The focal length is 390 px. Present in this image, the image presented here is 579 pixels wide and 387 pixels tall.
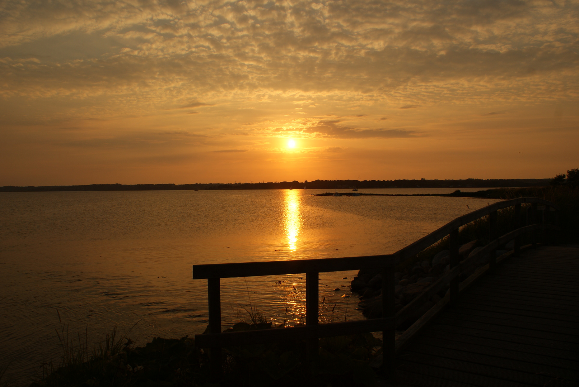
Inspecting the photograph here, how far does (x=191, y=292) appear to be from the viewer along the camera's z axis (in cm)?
1240

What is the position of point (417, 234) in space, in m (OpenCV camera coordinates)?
(9.47, 3.01, 28.70)

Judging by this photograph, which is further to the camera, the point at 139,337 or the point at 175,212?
the point at 175,212

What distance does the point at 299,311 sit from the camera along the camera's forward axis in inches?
404

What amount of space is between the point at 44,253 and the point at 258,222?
2287cm

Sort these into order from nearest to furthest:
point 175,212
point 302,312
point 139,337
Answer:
point 139,337 → point 302,312 → point 175,212

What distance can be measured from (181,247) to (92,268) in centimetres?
671

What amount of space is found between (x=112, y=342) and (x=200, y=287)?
7.81 meters

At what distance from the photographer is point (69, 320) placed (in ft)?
32.6

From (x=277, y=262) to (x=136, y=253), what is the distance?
19351mm

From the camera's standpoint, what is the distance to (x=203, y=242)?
84.6ft

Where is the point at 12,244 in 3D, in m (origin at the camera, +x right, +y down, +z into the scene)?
(-18.17, 3.36, 25.48)

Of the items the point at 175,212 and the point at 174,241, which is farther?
the point at 175,212

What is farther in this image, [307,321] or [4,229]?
[4,229]

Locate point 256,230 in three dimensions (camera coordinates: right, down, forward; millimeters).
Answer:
(-2824, 3243, 33562)

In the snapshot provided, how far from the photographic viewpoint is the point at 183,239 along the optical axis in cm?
2731

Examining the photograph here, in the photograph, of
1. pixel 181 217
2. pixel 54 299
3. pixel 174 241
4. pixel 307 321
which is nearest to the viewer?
pixel 307 321

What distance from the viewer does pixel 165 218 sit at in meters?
48.2

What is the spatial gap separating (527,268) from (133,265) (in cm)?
1555

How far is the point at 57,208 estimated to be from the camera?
75.9 m

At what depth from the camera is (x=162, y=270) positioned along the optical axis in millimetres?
16297

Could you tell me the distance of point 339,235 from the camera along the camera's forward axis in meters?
29.3

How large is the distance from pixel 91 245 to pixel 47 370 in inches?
833
